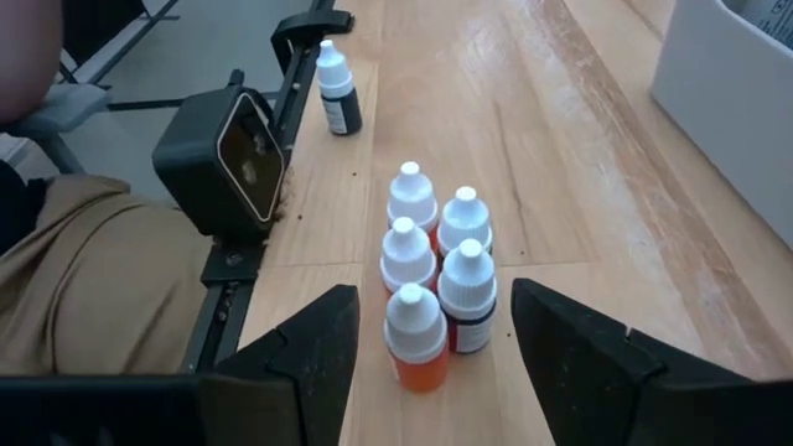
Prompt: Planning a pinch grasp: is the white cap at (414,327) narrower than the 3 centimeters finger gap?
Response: Yes.

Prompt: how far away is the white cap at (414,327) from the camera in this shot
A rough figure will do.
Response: Close to 0.11 meters.

